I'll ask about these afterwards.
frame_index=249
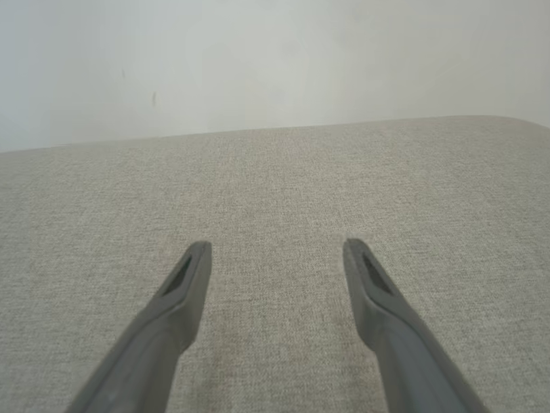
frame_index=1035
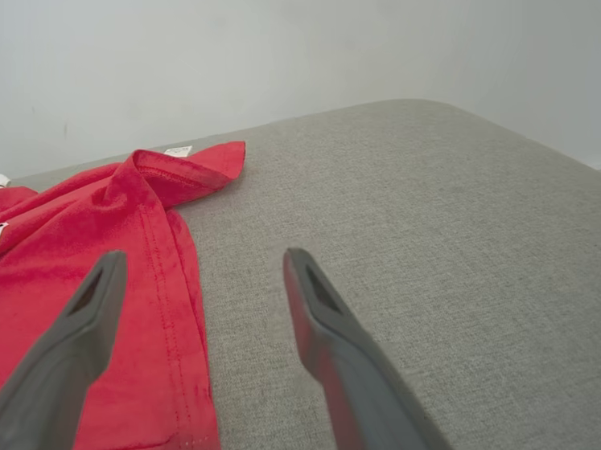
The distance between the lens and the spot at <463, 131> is 40.1 cm.
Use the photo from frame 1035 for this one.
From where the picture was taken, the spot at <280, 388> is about 17.0 cm away.
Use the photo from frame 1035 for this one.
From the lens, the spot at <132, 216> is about 24.9 cm away.
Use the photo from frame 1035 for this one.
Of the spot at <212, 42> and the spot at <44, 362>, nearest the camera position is the spot at <44, 362>.
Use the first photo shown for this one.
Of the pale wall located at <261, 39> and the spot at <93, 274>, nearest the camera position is the spot at <93, 274>.
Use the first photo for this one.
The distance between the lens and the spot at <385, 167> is 25.4 cm.
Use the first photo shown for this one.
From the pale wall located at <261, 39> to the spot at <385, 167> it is 31.3 cm.
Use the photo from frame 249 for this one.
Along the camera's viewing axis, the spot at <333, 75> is 50.0 cm out.
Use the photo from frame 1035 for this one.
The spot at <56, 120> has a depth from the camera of 52.9 cm.
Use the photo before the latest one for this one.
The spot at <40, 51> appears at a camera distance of 47.2 cm.
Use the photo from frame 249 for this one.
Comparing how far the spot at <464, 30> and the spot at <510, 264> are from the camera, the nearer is the spot at <510, 264>.
